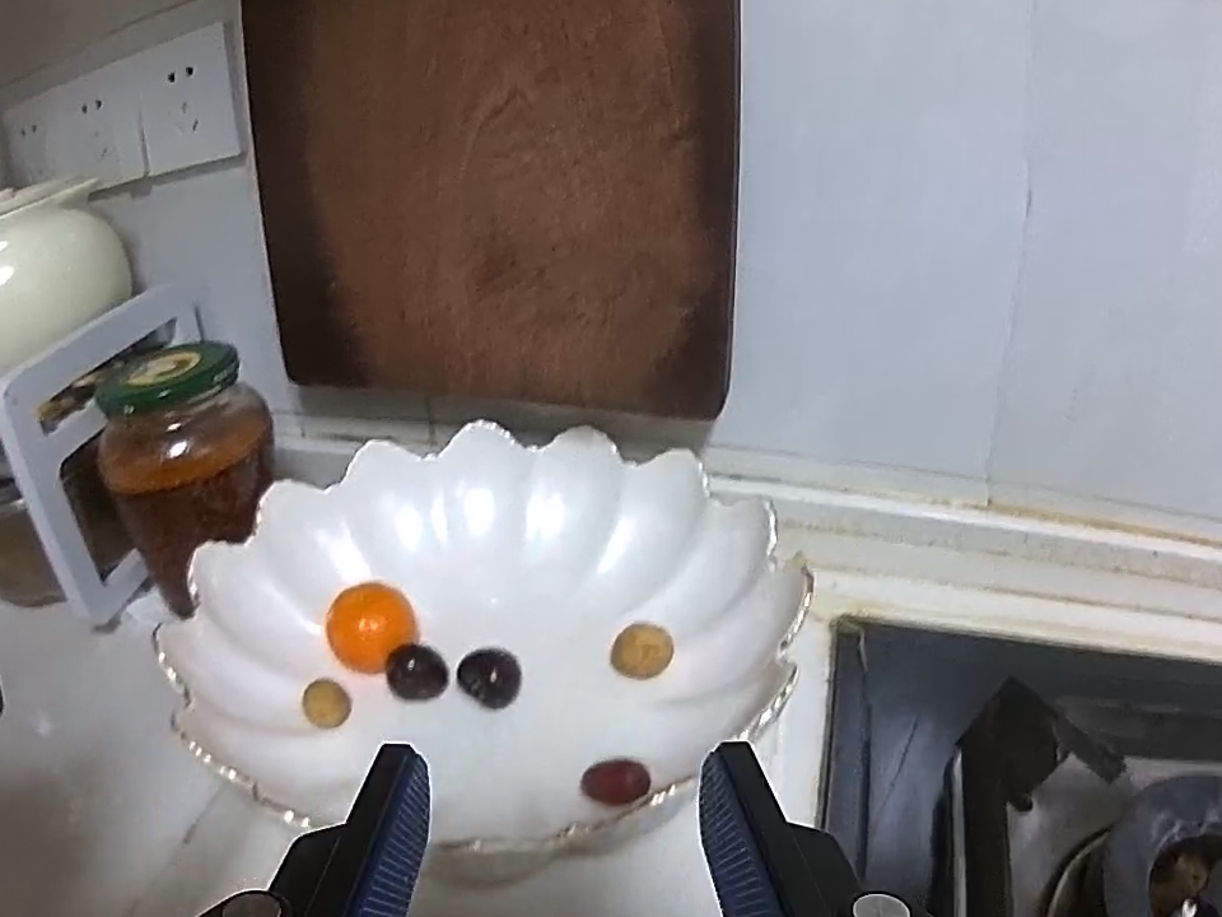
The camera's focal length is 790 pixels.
Operator: How far should the jaws open to grab the orange fruit at <372, 620>, in centimeters? A rough figure will do.
Robot: approximately 4 cm
Operator: How far would I have to move to get from the dark berry at <414, 673> to the orange fruit at <372, 620> in a straight line, in centimeters? A rough figure will do.
Robot: approximately 3 cm
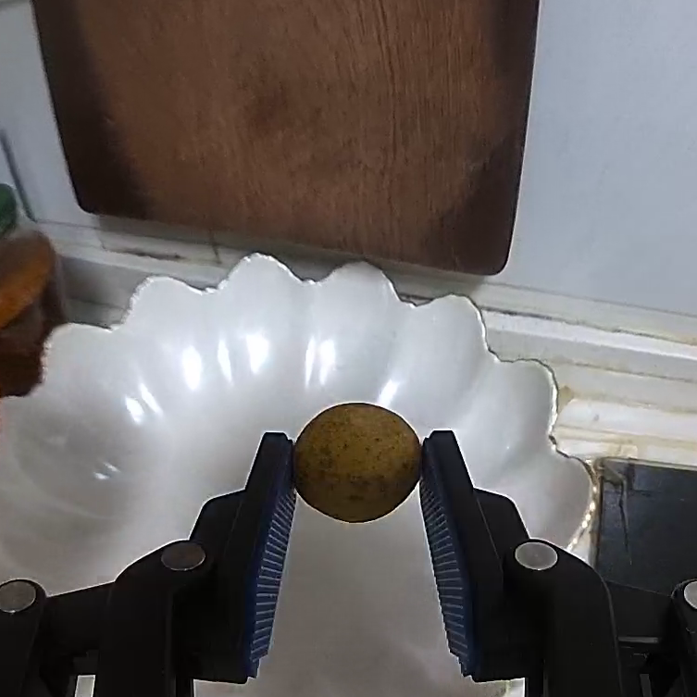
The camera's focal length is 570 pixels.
Operator: How far would I have to move to get from the bowl at <145, 419> to the small brown-yellow round fruit at <356, 461> in a straight line, in centimeters? A rough figure will do.
Robot: approximately 23 cm
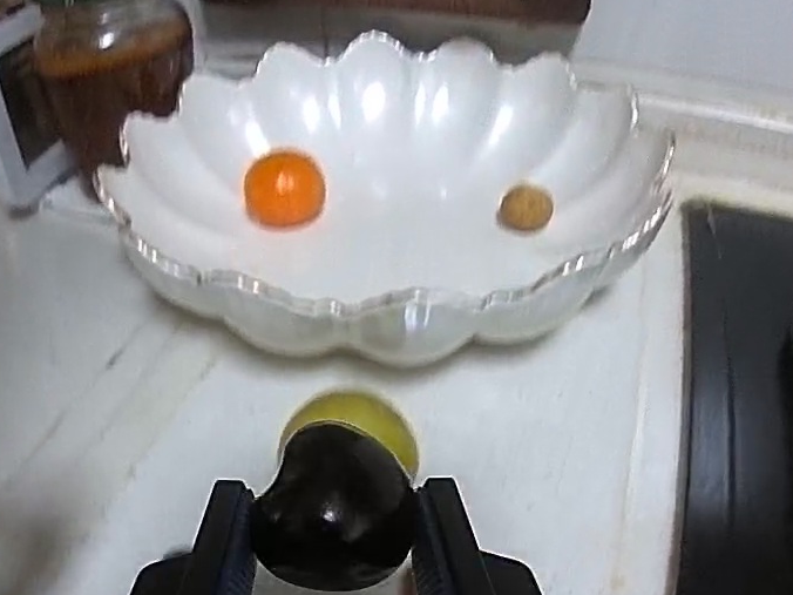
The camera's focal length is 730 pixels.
Operator: How far would I have to move to get from the dark cherry at <332, 522> to the round orange fruit at <279, 183> in a straight line, in centimeters? A rough figure will do.
Robot: approximately 29 cm
